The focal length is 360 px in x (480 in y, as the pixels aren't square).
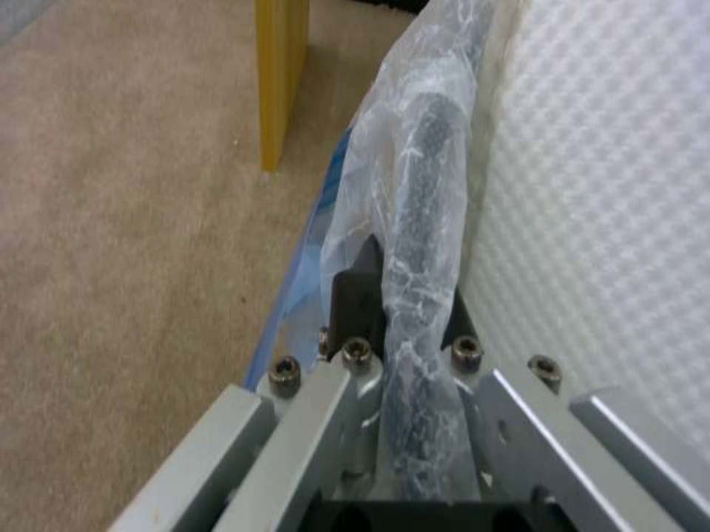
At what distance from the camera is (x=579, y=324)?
0.145 meters

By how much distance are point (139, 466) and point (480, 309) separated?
352 mm

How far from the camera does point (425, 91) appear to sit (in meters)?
0.116

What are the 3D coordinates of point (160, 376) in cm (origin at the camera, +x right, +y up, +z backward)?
(-21.5, -9.0, -40.1)

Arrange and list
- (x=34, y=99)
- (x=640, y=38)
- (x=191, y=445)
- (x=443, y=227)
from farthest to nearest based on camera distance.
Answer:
(x=34, y=99), (x=640, y=38), (x=443, y=227), (x=191, y=445)

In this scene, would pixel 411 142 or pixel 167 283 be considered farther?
pixel 167 283

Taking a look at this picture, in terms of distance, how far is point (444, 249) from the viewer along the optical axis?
0.339ft

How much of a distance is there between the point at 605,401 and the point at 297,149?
60.5 centimetres

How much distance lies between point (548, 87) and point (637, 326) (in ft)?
0.254

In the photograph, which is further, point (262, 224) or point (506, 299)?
point (262, 224)

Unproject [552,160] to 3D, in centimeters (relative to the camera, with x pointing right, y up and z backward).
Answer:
(7.9, 3.2, -14.3)

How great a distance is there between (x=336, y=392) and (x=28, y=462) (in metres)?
0.419

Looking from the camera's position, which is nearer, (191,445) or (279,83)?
(191,445)

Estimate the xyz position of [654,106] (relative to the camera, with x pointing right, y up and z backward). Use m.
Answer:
(0.110, 0.044, -0.131)

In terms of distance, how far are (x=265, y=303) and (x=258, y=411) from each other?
400 mm

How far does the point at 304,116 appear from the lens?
27.13 inches

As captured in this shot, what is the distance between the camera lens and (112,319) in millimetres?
428

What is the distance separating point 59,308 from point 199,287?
0.514ft

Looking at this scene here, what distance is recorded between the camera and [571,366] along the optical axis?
0.483 feet

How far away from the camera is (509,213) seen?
0.152 m

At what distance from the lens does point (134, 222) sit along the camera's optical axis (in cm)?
50.8

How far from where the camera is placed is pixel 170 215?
523mm

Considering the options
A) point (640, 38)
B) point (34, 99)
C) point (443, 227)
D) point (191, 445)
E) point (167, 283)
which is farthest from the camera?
point (34, 99)
